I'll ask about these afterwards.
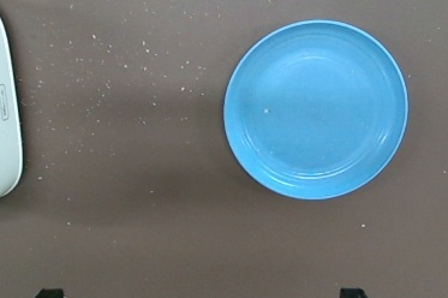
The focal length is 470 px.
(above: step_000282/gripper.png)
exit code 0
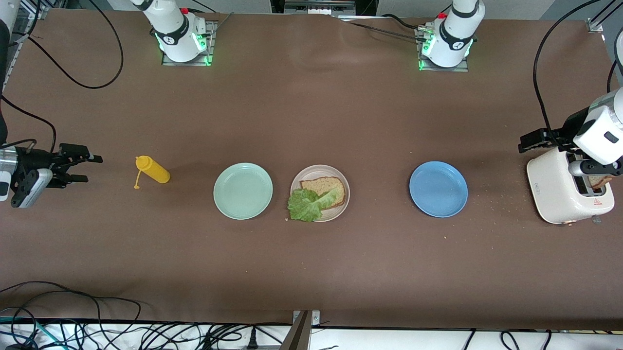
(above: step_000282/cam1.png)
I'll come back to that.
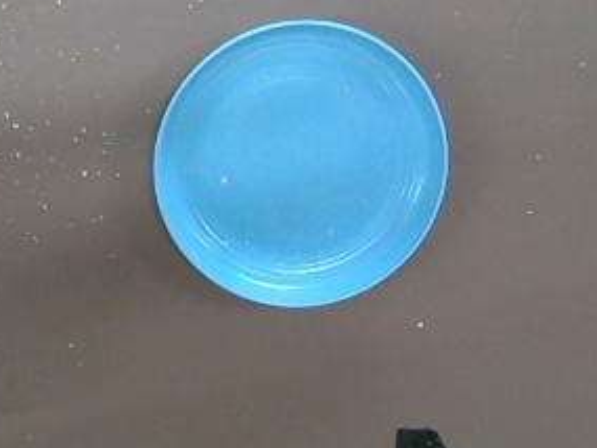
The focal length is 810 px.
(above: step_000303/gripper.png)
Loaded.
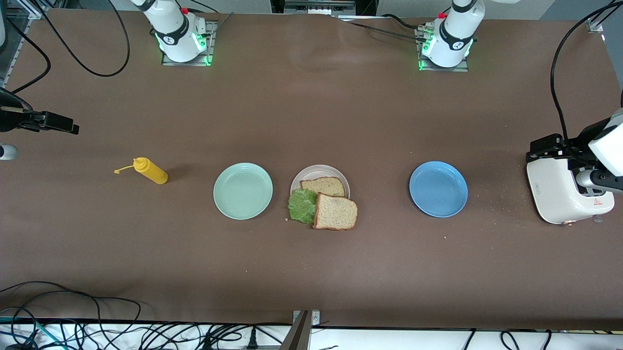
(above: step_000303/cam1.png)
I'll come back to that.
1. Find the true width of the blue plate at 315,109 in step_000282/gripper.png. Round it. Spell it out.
Twenty centimetres
